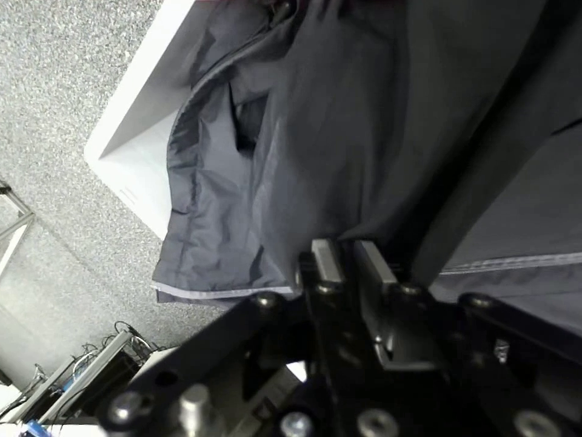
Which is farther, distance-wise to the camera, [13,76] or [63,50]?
[13,76]

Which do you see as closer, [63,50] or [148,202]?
[148,202]

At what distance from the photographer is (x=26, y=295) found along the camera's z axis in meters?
3.234

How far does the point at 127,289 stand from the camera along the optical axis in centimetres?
227.5

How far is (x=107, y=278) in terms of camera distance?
2316 mm

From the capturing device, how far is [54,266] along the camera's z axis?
2.573 meters

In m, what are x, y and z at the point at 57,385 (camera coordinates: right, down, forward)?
(-2.176, 1.550, 3.719)

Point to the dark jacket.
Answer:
(328, 152)

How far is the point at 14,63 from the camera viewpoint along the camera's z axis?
153.1cm

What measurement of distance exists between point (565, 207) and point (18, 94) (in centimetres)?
195.5

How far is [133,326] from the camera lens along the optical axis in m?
2.556

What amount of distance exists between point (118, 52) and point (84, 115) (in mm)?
379

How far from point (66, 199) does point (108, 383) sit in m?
1.297

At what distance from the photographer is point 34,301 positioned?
321.6 centimetres

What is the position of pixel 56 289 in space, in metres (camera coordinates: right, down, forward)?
(-1.652, 0.497, 2.808)

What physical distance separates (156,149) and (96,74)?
1182 millimetres

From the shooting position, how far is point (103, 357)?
2.536 m

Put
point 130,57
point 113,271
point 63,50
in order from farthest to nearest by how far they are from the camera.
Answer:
point 113,271
point 63,50
point 130,57
